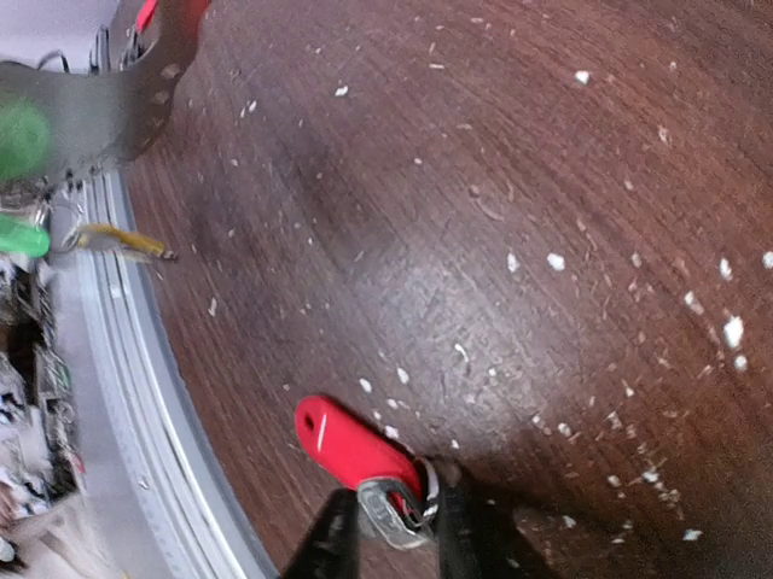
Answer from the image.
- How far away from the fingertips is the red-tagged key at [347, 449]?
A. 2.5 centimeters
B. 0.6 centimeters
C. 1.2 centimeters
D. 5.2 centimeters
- A
